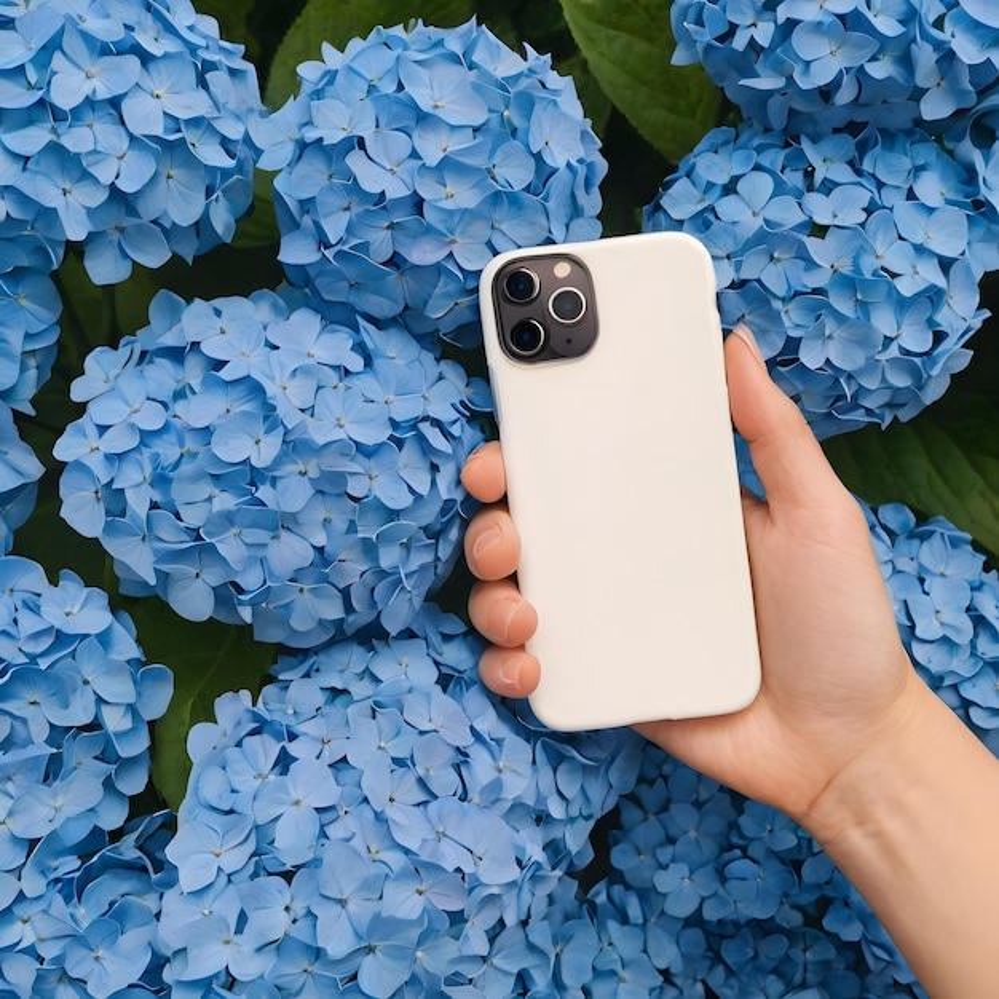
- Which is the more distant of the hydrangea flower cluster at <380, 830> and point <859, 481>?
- point <859, 481>
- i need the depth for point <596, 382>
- ~52.0 cm
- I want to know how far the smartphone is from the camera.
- ~52.4 cm
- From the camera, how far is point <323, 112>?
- ~48.4 cm
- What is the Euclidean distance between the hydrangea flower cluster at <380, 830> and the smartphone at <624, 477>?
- ~13.2 cm
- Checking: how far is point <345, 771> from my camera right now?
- ~49.2 cm
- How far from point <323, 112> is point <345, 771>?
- ~19.1 cm
